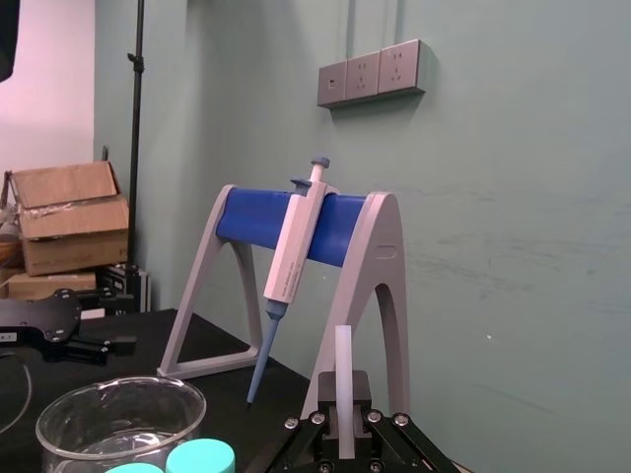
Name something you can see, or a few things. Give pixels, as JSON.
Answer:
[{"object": "rod", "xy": [342, 378]}]

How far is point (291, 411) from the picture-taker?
0.475 meters

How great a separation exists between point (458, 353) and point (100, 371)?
576 millimetres

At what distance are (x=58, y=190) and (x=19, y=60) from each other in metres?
1.080

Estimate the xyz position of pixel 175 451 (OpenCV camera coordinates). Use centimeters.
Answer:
(-7.4, 10.8, 19.9)

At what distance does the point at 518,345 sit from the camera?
0.619 meters

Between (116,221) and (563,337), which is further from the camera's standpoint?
(116,221)

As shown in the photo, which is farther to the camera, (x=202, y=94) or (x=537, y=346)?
(x=202, y=94)

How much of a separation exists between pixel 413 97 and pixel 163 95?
1230 millimetres

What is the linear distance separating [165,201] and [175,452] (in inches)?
60.09

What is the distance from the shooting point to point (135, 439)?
0.856 ft

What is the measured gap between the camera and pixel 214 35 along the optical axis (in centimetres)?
130.2

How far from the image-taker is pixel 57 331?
0.360m

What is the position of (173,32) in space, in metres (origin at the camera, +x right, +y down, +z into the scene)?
(-0.585, -0.844, 1.538)

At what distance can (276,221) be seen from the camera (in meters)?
0.441

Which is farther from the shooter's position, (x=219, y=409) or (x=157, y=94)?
(x=157, y=94)

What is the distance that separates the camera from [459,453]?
68.7 cm

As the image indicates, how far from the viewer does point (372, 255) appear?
329 mm
